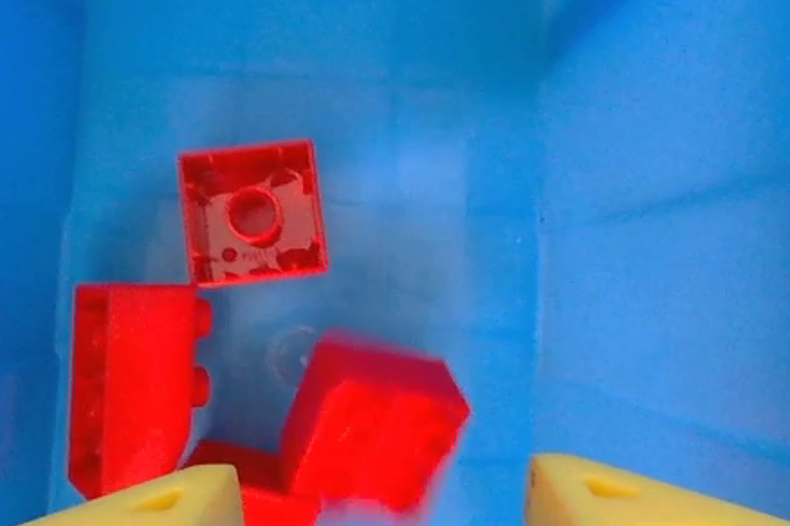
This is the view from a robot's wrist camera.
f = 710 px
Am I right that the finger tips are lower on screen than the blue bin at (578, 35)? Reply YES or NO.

YES

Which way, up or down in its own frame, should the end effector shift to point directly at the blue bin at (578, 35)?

up

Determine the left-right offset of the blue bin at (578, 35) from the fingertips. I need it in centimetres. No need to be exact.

right: 5 centimetres

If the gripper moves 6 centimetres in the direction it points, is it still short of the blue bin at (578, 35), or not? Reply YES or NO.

YES

